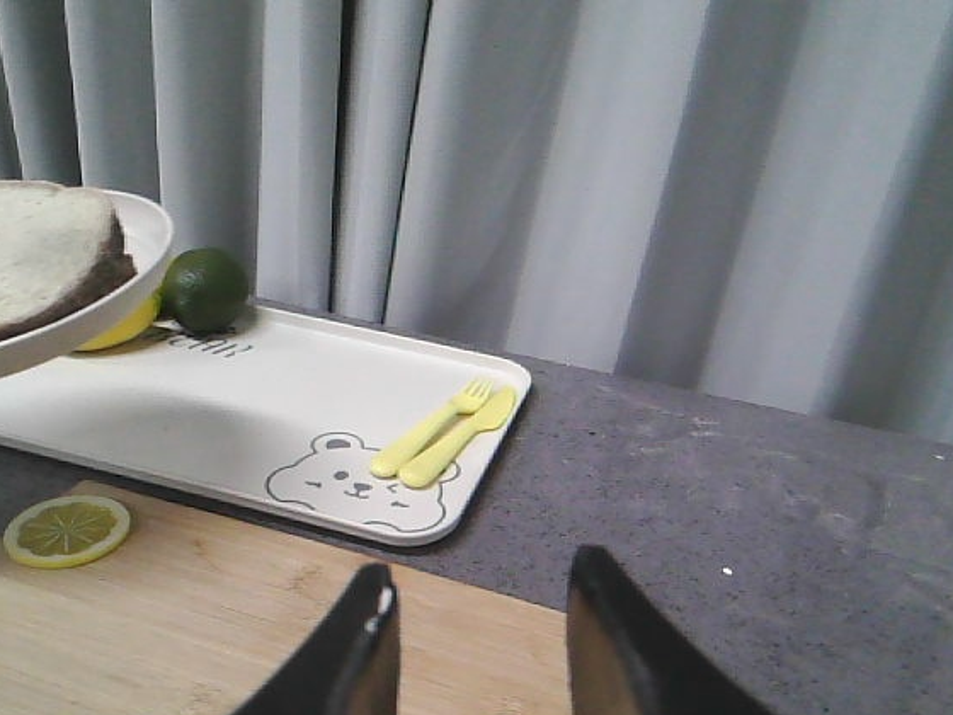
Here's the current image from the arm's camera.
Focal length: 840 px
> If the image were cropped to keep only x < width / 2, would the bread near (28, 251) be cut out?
no
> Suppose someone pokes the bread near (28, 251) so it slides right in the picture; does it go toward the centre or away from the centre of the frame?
toward the centre
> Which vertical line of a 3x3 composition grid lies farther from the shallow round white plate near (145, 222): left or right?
right
